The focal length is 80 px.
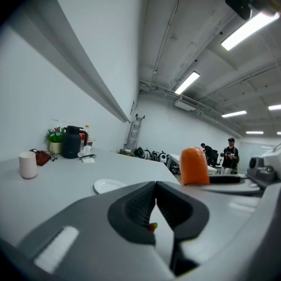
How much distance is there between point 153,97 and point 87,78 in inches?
139.08

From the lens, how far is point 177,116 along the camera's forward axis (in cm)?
367.6

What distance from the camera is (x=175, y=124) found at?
3.674 meters

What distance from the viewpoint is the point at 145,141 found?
144.79 inches

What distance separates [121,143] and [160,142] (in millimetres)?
1709

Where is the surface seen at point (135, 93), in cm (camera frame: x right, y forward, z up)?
(-22.2, 277.3, 169.0)

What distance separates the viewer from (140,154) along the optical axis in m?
3.155

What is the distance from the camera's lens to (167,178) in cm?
54.0

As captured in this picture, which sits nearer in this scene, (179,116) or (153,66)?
(153,66)

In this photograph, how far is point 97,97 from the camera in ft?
3.315

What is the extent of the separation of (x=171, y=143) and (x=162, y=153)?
635 millimetres

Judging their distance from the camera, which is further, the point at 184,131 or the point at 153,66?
the point at 184,131

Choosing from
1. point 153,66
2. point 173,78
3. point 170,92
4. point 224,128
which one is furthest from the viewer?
point 224,128

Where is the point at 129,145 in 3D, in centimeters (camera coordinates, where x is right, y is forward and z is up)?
(-50.0, 367.7, -23.0)

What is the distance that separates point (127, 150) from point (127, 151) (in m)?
0.114

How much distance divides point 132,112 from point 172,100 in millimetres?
2035

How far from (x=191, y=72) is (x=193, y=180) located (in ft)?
10.132

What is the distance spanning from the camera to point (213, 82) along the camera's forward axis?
5.690 feet

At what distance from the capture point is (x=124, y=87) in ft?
4.761

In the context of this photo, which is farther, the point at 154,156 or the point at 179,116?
the point at 179,116

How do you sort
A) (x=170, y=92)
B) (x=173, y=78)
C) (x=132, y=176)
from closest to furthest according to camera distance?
1. (x=132, y=176)
2. (x=173, y=78)
3. (x=170, y=92)

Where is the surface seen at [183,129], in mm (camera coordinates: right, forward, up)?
(2120, 3674, 560)

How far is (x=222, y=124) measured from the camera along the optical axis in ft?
10.787
